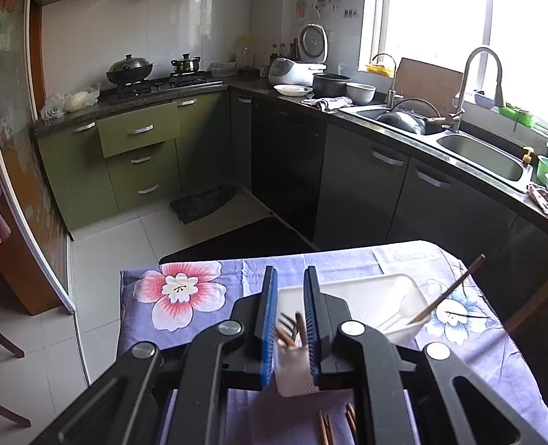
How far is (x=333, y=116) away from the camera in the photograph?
1032 millimetres

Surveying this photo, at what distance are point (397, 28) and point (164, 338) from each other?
1.82m

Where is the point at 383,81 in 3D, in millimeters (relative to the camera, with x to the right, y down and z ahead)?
(611, -789, 1317)

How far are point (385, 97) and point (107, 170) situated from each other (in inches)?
66.65

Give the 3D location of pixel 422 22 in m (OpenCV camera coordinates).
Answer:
(0.828, -1.120, 1.081)

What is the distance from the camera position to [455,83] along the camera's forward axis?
98.3 cm

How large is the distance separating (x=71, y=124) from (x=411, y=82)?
1.86 meters

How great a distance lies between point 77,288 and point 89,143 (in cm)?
82.3

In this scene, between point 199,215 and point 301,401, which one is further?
point 199,215

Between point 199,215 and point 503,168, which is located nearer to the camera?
point 503,168

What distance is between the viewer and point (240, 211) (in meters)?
1.87

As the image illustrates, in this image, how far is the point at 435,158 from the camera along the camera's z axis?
0.73 meters

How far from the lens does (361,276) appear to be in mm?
468

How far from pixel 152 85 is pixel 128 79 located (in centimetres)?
20.6

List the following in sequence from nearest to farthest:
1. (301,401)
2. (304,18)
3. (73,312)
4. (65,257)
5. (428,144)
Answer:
1. (301,401)
2. (428,144)
3. (73,312)
4. (65,257)
5. (304,18)

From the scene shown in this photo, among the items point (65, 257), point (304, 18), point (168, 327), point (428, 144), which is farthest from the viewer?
point (304, 18)

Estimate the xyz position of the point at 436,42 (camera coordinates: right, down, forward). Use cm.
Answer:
(88.2, -97.9, 108.0)

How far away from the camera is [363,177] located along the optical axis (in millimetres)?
1031

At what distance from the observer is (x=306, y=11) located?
1.53 m

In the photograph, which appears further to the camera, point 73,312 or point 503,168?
point 73,312

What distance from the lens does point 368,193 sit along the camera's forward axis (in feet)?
3.42

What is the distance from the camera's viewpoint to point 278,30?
5.657ft

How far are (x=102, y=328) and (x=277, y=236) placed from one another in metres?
1.13
